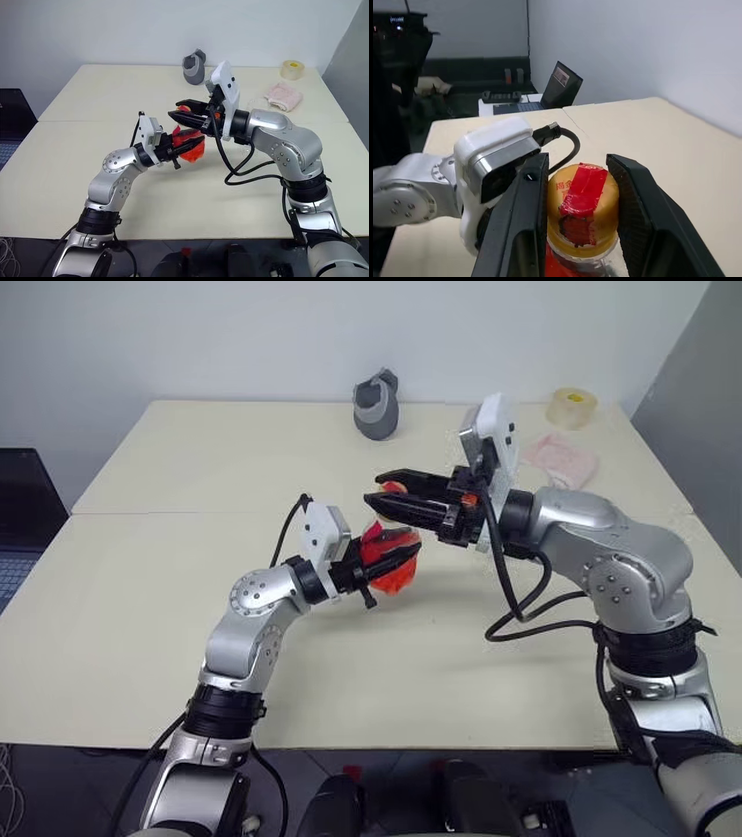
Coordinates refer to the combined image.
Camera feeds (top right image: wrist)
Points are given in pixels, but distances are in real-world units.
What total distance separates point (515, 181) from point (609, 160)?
1.69 inches

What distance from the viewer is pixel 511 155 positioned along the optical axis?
0.413 feet

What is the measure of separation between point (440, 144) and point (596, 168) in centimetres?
53.4

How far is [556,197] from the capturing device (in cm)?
8.1

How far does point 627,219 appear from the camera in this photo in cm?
7.6

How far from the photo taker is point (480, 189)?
0.414 feet

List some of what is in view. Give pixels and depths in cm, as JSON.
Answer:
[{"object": "cap", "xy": [581, 205], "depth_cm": 7.6}]

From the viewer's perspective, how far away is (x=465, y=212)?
16.2 centimetres

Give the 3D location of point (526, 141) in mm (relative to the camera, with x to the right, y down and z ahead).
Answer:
(-16, 2, 133)

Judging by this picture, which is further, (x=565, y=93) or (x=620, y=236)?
(x=565, y=93)

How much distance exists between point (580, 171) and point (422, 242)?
1.112ft

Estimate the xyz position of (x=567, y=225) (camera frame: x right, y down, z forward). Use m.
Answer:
(0.004, 0.031, 0.079)

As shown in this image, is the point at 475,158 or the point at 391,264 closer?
the point at 475,158

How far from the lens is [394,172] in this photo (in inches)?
8.08

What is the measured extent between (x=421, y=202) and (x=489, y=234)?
178 mm

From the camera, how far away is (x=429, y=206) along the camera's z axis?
0.207 metres

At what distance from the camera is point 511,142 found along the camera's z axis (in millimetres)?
130

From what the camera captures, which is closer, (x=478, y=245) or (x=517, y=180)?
(x=517, y=180)
